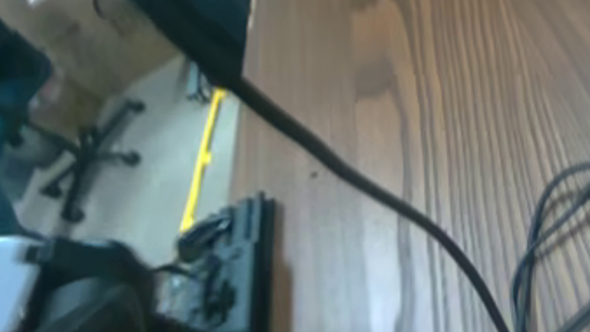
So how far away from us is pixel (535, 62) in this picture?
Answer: About 14.8 in from the camera.
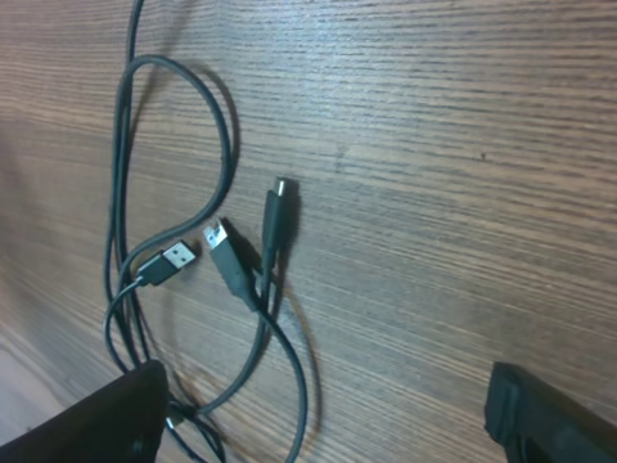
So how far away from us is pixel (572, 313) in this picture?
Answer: About 5.0 in from the camera.
